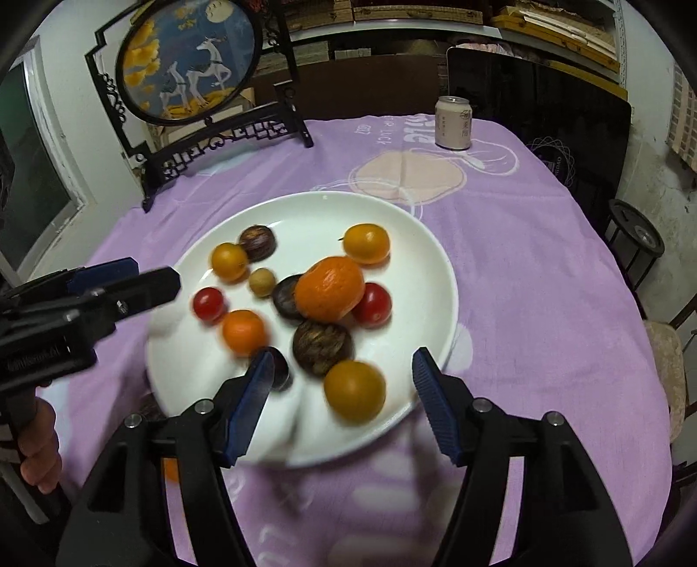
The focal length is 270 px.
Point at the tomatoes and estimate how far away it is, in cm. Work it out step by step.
Position in the image: (373, 304)
Edge pixels: (364, 327), (384, 287)
Size in the image = √((384 − 364)² + (327 − 287)²) = 45 px
Real size ≈ 3.0 cm
Distance from the camera = focal length × real size / size in the image = 270 × 3.0 / 45 = 18.0 cm
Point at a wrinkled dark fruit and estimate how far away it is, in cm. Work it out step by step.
Position in the image: (321, 347)
Edge pixels: (296, 361), (344, 326)
Size in the image = √((344 − 296)² + (361 − 326)²) = 59 px
Real size ≈ 3.8 cm
Distance from the camera = focal length × real size / size in the image = 270 × 3.8 / 59 = 17.4 cm
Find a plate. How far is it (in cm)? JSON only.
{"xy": [435, 271], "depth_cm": 19.3}
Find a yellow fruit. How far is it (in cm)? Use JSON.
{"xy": [355, 391], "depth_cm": 13.2}
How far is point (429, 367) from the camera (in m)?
0.100
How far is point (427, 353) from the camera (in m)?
0.110
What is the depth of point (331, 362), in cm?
15.9
